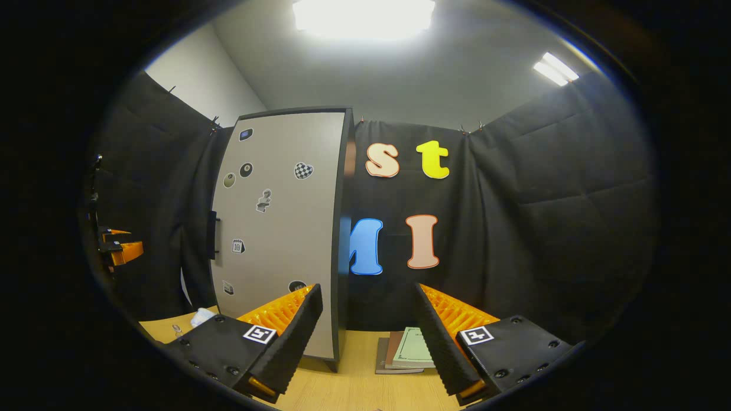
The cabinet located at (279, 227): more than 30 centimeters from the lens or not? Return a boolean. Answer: true
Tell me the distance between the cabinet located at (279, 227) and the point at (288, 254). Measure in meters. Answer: 0.082 meters
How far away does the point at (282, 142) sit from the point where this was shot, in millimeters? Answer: 454 millimeters
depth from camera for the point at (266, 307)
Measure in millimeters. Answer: 93 millimeters
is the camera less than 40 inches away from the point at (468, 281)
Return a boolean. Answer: true
